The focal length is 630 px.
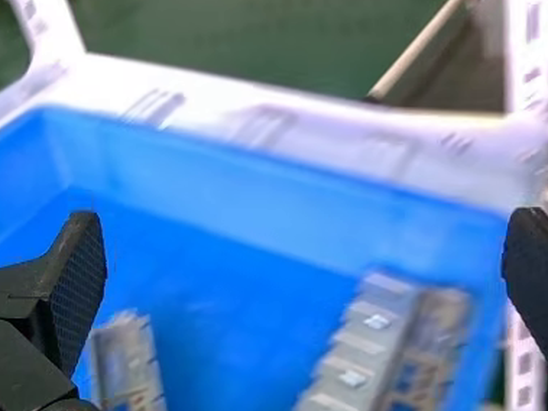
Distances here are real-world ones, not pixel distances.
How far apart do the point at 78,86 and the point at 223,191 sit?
312mm

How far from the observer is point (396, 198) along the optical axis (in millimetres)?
366

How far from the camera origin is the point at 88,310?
5.68 inches

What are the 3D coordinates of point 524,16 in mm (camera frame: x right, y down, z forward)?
(172, -130, 433)

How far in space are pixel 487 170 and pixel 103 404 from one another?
0.33 m

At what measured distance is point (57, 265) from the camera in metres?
0.13

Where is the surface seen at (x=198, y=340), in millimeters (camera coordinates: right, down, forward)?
(-45, 80, 375)

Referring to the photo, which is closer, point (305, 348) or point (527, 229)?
point (527, 229)

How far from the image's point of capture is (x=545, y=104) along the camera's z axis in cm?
45.2

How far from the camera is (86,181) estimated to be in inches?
19.57

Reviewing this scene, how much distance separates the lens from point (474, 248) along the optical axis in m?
0.36

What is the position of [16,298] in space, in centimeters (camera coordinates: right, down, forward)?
(-4.9, 1.8, 11.8)

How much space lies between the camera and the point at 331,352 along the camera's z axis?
34.4 centimetres

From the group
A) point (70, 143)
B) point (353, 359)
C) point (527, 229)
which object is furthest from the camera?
point (70, 143)

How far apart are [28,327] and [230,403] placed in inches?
9.54

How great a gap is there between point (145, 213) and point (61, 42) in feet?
0.96

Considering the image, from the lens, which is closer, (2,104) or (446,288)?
(446,288)

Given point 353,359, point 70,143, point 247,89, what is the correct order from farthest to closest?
point 247,89 > point 70,143 > point 353,359

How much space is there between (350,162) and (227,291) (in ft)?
0.59

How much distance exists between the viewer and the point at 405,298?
36.9cm

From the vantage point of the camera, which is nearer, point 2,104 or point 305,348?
point 305,348

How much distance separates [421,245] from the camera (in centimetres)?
37.5

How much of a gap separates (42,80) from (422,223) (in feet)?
1.51
